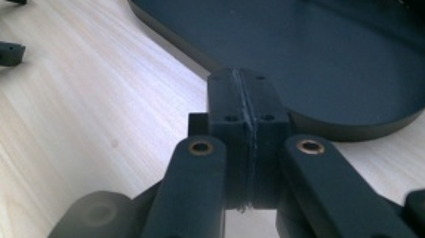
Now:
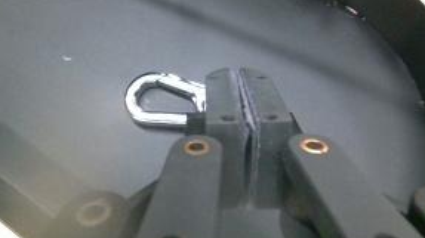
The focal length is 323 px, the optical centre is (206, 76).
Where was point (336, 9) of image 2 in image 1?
[391, 0]
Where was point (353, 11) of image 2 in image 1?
[401, 2]
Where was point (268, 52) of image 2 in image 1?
[346, 19]
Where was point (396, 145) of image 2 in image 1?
[416, 70]
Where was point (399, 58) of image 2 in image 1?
out of view
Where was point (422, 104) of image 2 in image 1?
out of view
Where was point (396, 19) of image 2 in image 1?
out of view
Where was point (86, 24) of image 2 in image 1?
out of view
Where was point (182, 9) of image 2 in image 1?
out of view
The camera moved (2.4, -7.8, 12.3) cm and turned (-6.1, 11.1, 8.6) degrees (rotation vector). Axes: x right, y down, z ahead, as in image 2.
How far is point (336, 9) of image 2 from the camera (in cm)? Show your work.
In image 1: (391, 0)
Lens distortion: small
With the camera's turn undone = (391, 0) rotated by (6.1, -11.1, -8.6) degrees = (305, -51)
Disparity in y = -51 - 9 = -60 px
Pixels from centre = -51 - 76 = -127 px
Depth = (focal length · move down - pixels from centre · move ahead) / disparity = (323 · (-7.8) - (-127) · 12.3) / (-60) = (-2519.4 - (-1562.1)) / (-60) = -957.3 / (-60) = 16.0 cm
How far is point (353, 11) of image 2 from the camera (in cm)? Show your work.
In image 1: (401, 2)
Lens distortion: small
With the camera's turn undone = (401, 2) rotated by (6.1, -11.1, -8.6) degrees = (314, -50)
Disparity in y = -50 - 11 = -61 px
Pixels from centre = -50 - 76 = -126 px
Depth = (focal length · move down - pixels from centre · move ahead) / disparity = (323 · (-7.8) - (-126) · 12.3) / (-61) = (-2519.4 - (-1549.8)) / (-61) = -969.6 / (-61) = 15.9 cm
